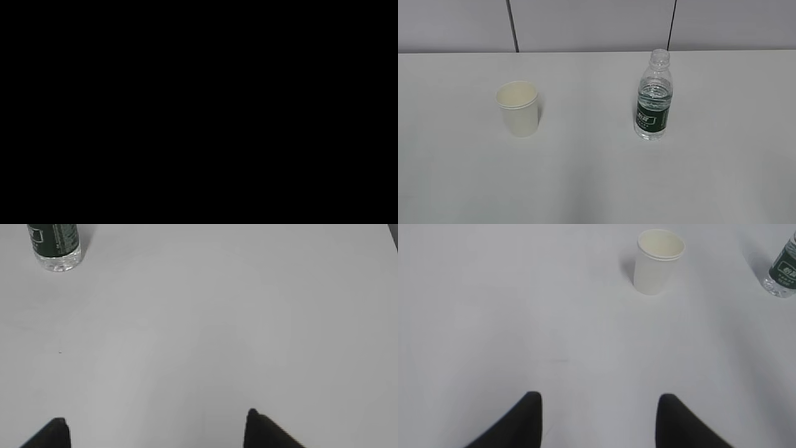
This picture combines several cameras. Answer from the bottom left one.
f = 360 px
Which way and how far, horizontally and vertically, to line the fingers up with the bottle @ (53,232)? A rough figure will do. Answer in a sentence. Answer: That's 11 centimeters to the left and 3 centimeters up.
